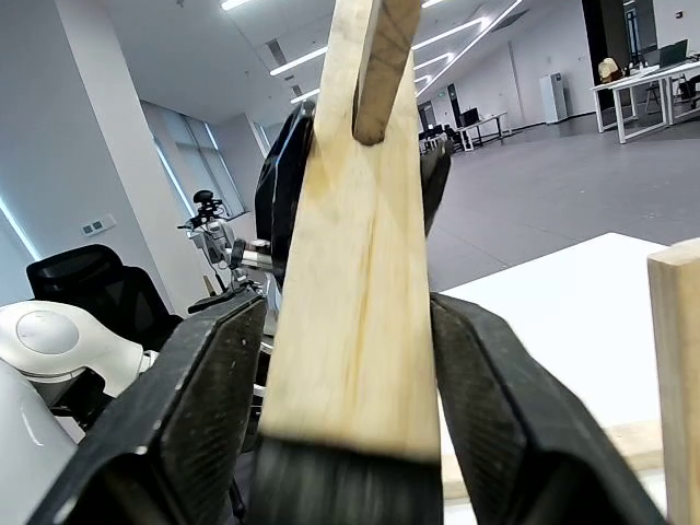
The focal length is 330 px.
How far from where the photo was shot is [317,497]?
7.2cm

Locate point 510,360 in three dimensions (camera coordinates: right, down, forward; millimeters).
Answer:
(30, 14, 61)

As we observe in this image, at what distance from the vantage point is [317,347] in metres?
0.082

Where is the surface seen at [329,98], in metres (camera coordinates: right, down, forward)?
(-0.006, -0.064, 0.115)

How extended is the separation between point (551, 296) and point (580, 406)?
585 mm

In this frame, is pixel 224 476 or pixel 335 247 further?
pixel 335 247

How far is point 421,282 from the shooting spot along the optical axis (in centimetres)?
8.9

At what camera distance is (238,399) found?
8.1cm

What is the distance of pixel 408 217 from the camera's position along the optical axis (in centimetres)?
9.6

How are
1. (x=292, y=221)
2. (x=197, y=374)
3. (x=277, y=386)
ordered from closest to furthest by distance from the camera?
(x=197, y=374) → (x=277, y=386) → (x=292, y=221)

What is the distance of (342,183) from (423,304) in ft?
0.143

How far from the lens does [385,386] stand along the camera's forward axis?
0.256 ft

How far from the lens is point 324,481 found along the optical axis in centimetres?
7.3

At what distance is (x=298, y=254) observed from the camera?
92mm

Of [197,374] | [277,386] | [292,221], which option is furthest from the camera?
[292,221]

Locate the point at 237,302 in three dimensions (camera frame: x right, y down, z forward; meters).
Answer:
(-0.030, 0.005, 0.092)

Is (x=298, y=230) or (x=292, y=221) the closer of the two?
(x=298, y=230)

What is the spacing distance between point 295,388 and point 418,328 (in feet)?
0.111

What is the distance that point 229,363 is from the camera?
0.240ft

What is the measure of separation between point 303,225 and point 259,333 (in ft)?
0.109

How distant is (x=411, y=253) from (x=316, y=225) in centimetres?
2.8
